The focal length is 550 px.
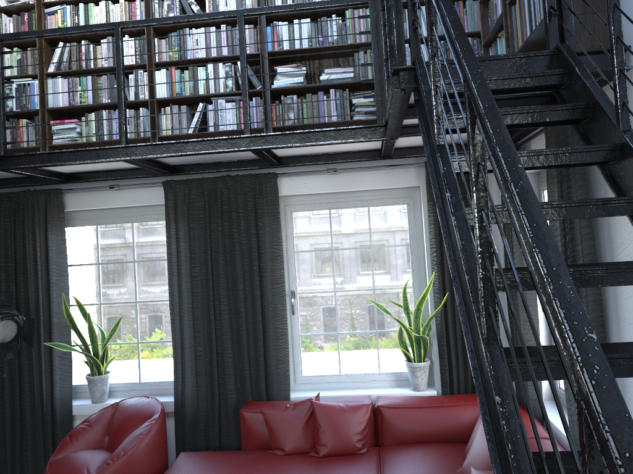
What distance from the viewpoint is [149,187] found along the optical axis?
4534mm

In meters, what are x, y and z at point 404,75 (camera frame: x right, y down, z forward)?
(0.37, -0.59, 2.30)

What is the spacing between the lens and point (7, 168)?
144 inches

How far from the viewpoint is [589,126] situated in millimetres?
1952

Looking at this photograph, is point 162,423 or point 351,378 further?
point 351,378

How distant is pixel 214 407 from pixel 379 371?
133 cm

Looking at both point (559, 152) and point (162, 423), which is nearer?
point (559, 152)

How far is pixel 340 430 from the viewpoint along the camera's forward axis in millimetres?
3688

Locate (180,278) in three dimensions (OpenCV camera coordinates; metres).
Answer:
(-1.08, 0.50, 4.34)

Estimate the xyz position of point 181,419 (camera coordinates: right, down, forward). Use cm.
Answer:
(-107, 162, 433)

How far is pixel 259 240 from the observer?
436 cm

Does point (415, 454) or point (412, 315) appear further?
point (412, 315)

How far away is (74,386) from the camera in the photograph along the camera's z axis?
4.66 metres

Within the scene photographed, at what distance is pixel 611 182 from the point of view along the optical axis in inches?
70.4

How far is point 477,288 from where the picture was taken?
1290 millimetres

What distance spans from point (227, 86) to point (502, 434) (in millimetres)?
3593

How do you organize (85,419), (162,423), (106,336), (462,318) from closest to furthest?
(462,318) → (162,423) → (85,419) → (106,336)

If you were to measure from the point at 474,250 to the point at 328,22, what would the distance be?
329cm

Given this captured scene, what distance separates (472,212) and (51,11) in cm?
431

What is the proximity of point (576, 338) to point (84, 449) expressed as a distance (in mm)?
4144

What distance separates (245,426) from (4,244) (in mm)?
2491

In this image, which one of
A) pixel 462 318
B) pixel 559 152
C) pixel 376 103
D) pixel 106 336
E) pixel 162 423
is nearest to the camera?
pixel 462 318

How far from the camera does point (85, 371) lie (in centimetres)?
467
